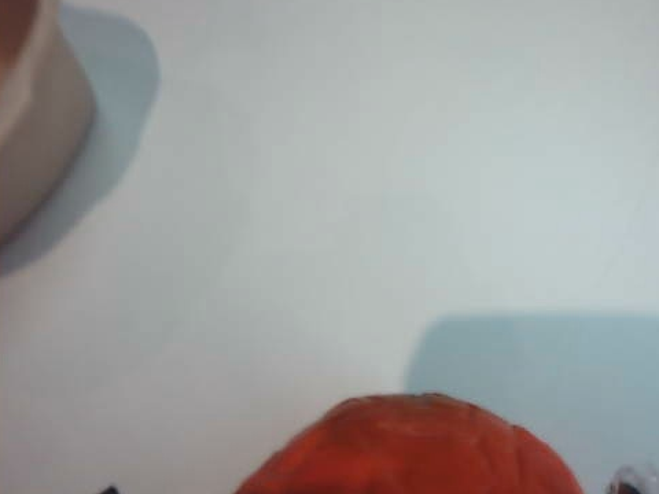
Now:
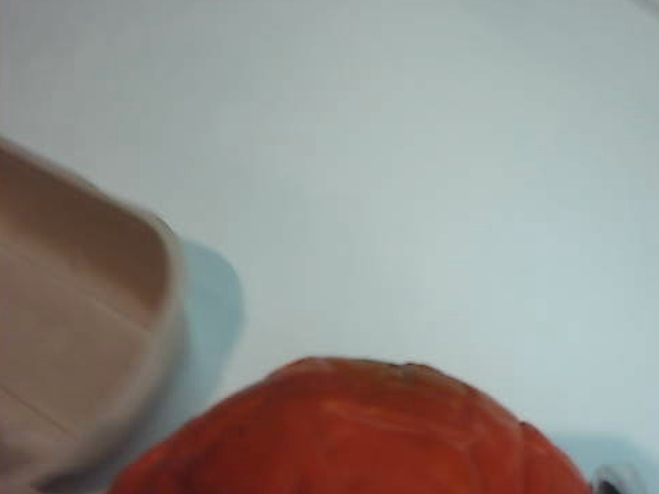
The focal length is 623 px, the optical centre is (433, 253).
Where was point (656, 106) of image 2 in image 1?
out of view
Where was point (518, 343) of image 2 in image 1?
[500, 87]
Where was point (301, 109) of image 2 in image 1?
out of view
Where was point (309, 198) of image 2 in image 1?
out of view
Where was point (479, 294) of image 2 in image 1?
[451, 39]
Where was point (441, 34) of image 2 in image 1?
out of view
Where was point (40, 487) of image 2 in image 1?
out of view
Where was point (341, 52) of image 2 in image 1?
out of view
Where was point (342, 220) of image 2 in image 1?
out of view
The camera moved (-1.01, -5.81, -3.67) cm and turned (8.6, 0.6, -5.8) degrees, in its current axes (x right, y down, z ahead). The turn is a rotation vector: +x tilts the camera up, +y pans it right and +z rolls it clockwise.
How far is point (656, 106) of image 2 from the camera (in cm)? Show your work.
In image 1: out of view, so can't triangulate
Estimated depth ≈ 30.8 cm
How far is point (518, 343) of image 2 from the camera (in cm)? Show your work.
In image 1: (500, 87)
Lens distortion: small
Without the rotation = (500, 87) rotated by (-8.6, -0.6, 5.8) degrees = (503, 191)
Parallax in y = 191 - 343 = -152 px
Pixels from centre = 191 - 253 = -62 px
Depth = (focal length · move down - pixels from centre · move ahead) / parallax = (623 · (-5.81) - (-62) · (-3.67)) / (-152) = (-3619.63 - 227.54) / (-152) = -3847.17 / (-152) = 25.3 cm
